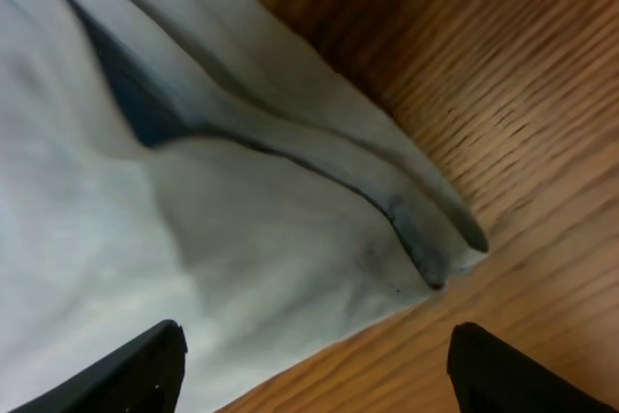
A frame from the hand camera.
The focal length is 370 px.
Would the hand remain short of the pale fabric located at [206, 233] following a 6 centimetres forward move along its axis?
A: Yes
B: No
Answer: B
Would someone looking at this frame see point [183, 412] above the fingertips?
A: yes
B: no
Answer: B
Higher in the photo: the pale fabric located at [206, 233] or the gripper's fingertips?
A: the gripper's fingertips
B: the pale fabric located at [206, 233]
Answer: B
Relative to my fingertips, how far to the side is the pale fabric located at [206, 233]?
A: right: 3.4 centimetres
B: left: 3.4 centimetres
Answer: B
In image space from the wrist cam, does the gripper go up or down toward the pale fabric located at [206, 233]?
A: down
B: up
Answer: B
